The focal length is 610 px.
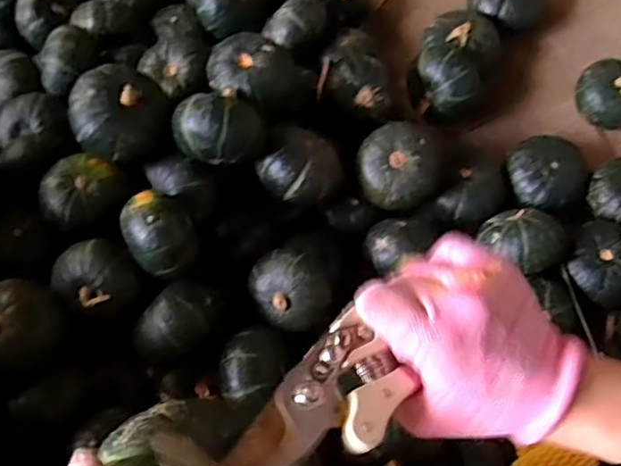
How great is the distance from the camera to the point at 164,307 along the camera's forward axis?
20.68 inches

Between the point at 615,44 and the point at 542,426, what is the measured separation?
63.2cm

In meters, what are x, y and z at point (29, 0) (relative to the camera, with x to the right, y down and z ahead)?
(-0.325, -0.267, 0.743)

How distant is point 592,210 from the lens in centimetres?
64.6

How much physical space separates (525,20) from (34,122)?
1.867 feet

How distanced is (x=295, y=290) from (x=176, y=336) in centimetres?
11.4

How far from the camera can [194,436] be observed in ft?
0.84

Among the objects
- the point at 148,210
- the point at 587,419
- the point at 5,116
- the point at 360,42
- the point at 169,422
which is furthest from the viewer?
the point at 360,42

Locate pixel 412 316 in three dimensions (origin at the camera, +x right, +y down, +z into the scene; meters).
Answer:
(0.048, 0.040, 0.281)

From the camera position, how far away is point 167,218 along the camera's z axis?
1.692 feet

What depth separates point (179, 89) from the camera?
64.4 centimetres

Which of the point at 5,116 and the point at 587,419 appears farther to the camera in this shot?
the point at 5,116

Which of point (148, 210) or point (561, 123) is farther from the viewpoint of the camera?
point (561, 123)

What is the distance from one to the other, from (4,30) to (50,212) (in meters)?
0.33

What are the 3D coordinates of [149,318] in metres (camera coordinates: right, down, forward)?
(-0.139, 0.075, 0.527)

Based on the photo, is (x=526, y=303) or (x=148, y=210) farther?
(x=148, y=210)

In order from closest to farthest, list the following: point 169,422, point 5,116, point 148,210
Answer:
point 169,422 → point 148,210 → point 5,116

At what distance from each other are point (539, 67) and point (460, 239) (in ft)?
1.72

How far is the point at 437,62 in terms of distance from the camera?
0.68m

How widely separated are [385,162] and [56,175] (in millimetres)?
308

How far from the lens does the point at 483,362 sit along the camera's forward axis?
27.5 cm

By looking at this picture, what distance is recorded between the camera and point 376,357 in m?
0.30

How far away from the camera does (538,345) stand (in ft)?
0.95
